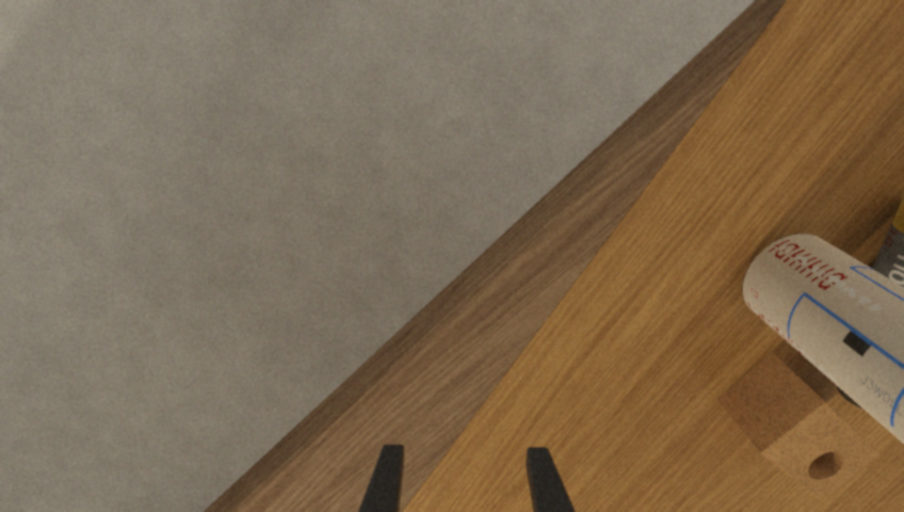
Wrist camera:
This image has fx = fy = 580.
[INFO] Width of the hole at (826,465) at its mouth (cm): 2
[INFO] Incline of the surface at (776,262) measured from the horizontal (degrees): 90
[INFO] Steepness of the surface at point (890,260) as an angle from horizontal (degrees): 84
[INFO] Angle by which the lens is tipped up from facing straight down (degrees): 27
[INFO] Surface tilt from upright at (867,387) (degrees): 0
